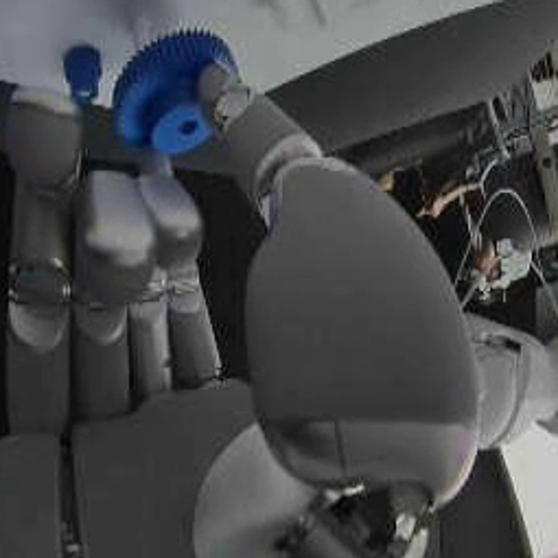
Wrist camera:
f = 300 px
The distance from the camera to the blue gear at (x=167, y=99) comes out to 10.2 cm.
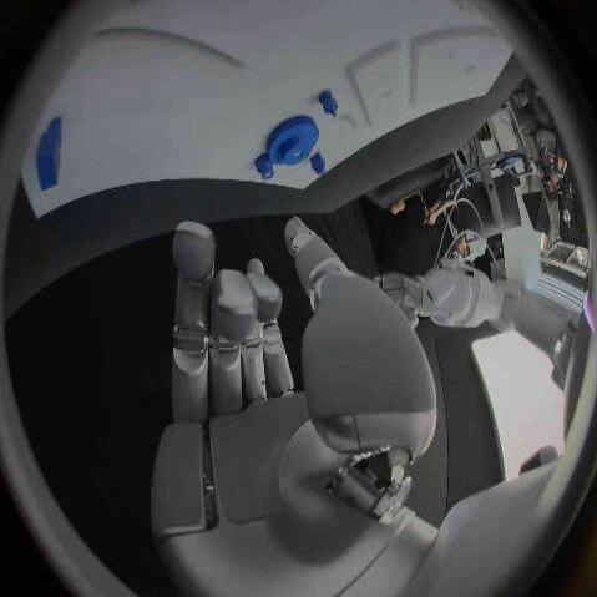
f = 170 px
The distance from the camera to the gear at (x=293, y=138) comes out to 13.9 cm.
